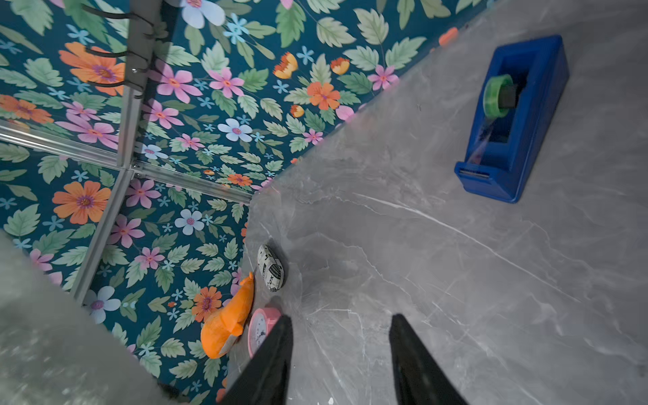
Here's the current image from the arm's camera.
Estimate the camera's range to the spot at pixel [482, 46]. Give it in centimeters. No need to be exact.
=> 35 cm
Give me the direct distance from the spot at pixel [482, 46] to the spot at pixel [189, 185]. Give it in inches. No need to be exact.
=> 36 in
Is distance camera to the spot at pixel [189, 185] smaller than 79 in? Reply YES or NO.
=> YES
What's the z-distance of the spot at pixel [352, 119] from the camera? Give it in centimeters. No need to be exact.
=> 55 cm
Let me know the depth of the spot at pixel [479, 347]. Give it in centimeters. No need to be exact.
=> 26 cm
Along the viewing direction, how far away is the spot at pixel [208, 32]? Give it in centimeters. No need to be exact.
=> 40 cm
